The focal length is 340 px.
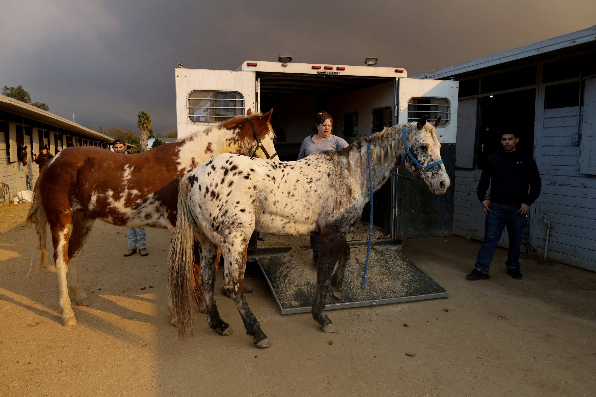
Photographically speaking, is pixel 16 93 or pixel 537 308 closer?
pixel 537 308

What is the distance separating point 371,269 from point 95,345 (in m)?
3.17

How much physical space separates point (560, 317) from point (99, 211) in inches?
193

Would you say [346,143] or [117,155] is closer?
[117,155]

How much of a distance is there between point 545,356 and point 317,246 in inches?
101

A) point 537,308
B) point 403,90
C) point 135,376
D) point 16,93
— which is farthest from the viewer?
point 16,93

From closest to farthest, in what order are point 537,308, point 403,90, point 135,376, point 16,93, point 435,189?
point 135,376 < point 435,189 < point 537,308 < point 403,90 < point 16,93

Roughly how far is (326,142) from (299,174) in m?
1.33

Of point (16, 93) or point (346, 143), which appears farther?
point (16, 93)

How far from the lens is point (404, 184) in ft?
16.2

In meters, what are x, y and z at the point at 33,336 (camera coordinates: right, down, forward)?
(-2.52, 1.32, 3.28)

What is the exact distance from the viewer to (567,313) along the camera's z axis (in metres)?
3.76

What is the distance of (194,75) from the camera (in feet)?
14.1

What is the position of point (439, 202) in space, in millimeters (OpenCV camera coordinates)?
(2075, 57, 5051)

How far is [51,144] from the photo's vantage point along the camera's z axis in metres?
18.0

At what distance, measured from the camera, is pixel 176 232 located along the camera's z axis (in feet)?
9.95

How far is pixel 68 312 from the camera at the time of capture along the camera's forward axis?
3531 mm

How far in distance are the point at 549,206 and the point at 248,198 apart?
206 inches

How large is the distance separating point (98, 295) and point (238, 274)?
2484mm

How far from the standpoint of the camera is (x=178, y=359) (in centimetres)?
288

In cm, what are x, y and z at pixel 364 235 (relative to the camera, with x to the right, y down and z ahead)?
(106, 59, 542)

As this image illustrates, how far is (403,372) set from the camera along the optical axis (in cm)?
270

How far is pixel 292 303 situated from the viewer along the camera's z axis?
380 centimetres
